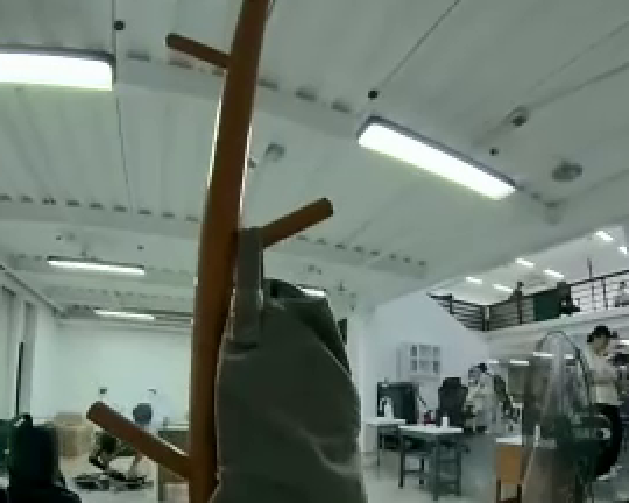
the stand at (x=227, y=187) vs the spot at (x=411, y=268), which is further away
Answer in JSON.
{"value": "spot at (x=411, y=268)"}
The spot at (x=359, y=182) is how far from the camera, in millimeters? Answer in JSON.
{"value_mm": 3005}
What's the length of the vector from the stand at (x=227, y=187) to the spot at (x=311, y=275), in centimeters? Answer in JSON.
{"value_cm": 450.2}
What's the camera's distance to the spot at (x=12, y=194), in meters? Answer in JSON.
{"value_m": 2.924}
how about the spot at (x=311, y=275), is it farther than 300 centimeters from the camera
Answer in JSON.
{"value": true}
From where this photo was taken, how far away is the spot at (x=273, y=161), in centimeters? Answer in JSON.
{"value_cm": 279.0}
